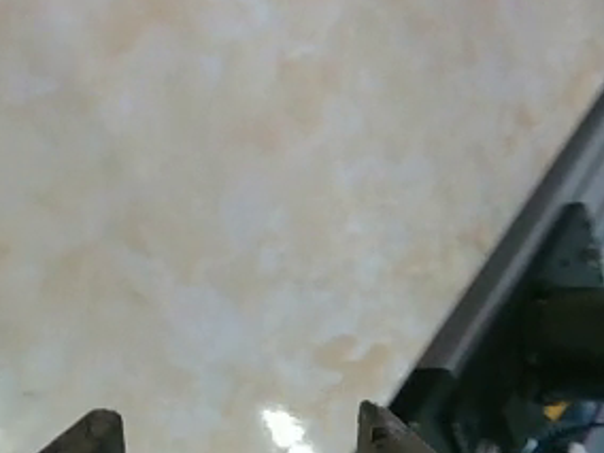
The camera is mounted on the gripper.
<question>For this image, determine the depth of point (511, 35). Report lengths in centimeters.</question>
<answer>Somewhere near 48.0 cm.</answer>
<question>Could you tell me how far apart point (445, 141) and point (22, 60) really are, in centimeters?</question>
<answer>Best guess: 23.7 cm.</answer>
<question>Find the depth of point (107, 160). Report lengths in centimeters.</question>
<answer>Point (107, 160) sits about 25.6 cm away.</answer>
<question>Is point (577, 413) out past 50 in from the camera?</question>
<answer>No.</answer>
